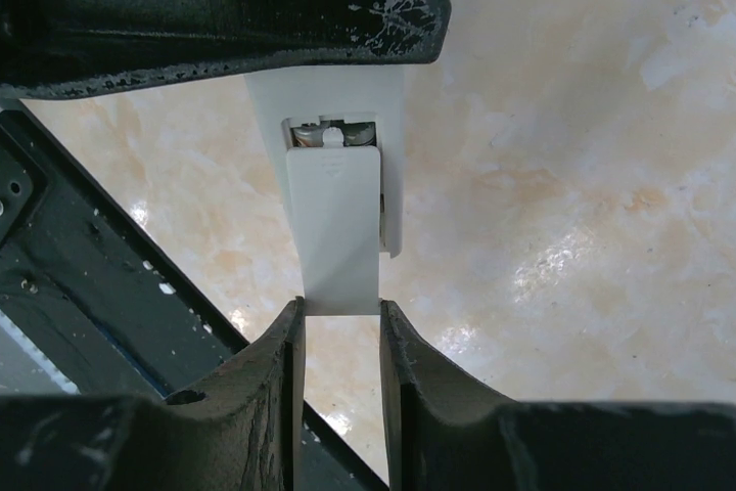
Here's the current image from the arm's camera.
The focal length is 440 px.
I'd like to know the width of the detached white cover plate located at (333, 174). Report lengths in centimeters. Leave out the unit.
2.5
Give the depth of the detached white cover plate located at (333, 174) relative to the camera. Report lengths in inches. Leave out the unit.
4.6
